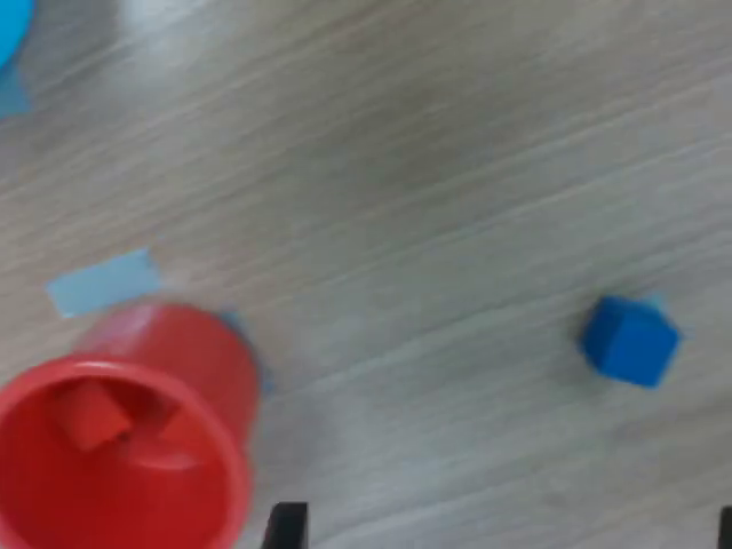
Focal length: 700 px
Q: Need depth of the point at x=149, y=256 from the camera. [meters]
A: roughly 0.287m
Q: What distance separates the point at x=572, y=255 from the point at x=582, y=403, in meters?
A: roughly 0.069m
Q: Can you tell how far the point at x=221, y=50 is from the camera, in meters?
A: roughly 0.260m
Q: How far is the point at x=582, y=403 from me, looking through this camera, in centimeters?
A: roughly 31.0cm
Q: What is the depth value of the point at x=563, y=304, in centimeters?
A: roughly 29.4cm
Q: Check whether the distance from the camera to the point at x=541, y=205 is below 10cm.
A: no
